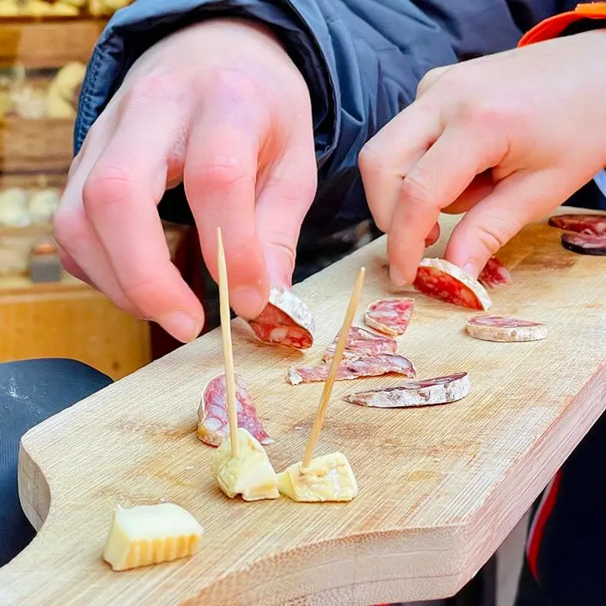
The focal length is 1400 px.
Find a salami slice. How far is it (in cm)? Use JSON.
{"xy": [415, 392], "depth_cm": 46.7}
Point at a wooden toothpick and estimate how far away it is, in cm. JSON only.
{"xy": [227, 347], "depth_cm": 42.0}
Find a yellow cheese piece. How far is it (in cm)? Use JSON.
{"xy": [151, 536], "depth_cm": 37.6}
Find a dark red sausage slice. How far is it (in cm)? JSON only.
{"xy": [605, 245], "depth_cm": 60.7}
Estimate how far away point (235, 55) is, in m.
0.535
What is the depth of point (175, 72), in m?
0.518
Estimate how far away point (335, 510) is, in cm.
40.9
